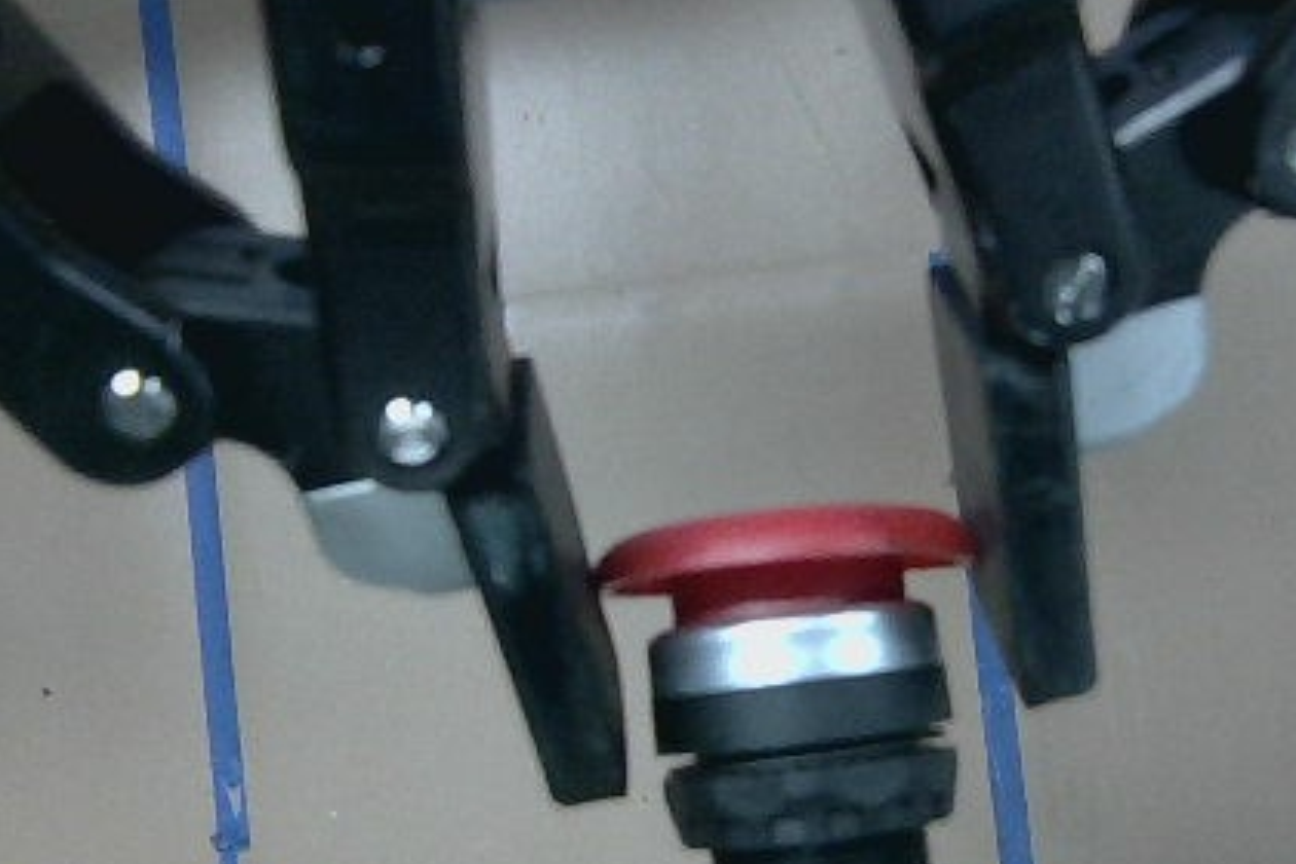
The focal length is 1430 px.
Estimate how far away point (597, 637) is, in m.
0.13
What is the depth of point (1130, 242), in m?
0.11
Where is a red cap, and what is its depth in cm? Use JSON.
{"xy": [754, 563], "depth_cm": 12.8}
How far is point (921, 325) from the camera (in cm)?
43.1
